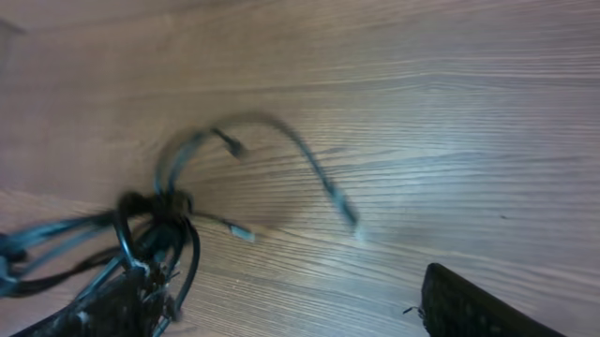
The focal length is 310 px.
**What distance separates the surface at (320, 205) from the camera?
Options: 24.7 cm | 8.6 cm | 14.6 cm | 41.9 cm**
41.9 cm

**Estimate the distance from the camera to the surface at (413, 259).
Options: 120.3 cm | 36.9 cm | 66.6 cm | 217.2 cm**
36.9 cm

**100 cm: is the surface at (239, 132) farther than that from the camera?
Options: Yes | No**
No

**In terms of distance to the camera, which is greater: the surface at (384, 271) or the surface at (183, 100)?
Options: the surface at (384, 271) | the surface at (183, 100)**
the surface at (183, 100)

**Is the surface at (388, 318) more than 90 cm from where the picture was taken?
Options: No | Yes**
No

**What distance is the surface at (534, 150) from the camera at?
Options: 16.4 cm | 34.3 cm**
34.3 cm

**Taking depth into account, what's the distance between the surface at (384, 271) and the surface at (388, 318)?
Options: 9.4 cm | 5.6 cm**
5.6 cm

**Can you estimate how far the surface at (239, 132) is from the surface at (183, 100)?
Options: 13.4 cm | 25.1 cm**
13.4 cm

